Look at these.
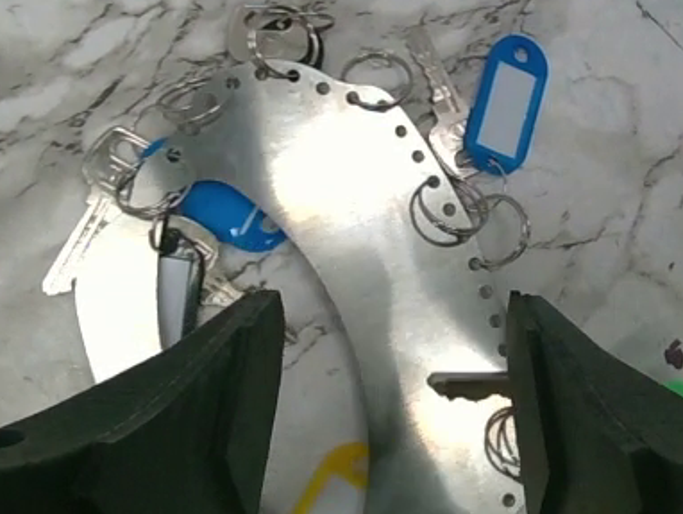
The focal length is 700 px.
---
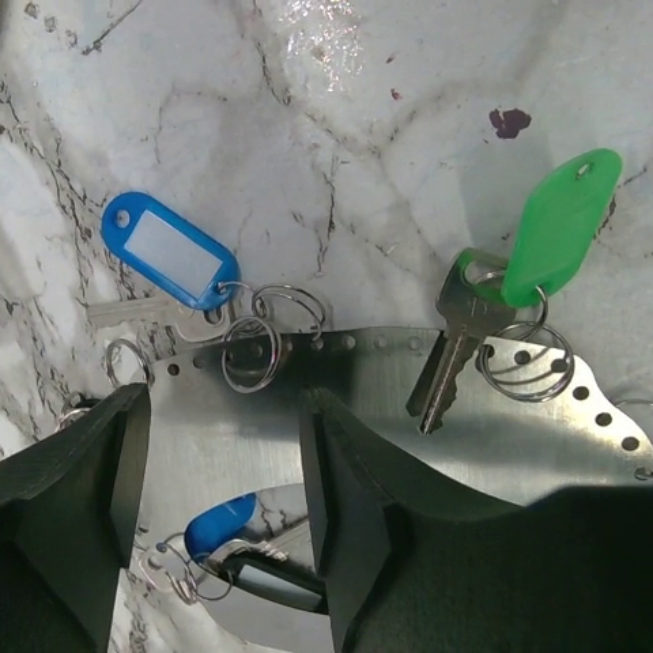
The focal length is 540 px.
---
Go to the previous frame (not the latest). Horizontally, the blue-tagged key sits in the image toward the right.
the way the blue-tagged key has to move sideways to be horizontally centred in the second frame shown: right.
